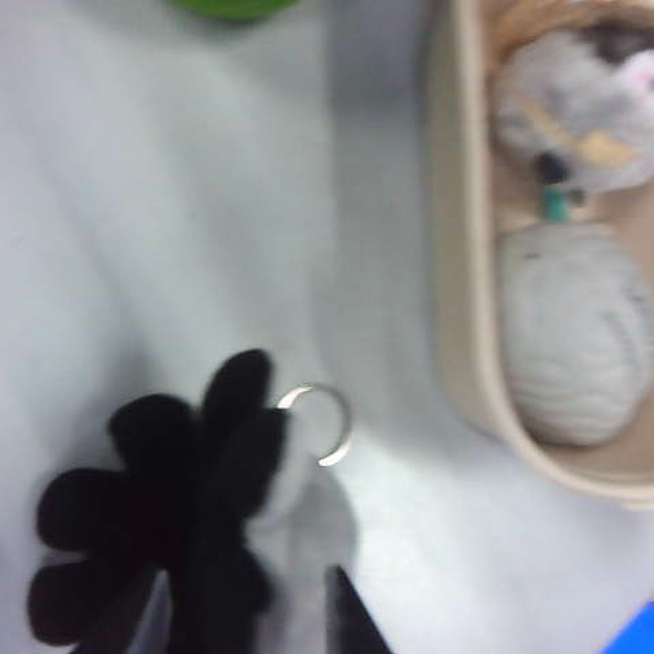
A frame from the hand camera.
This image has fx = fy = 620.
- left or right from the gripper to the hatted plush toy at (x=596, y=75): right
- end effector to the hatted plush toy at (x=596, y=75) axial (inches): 5.2
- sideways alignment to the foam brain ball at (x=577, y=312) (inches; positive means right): +3.3
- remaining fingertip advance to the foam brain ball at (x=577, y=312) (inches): 3.6
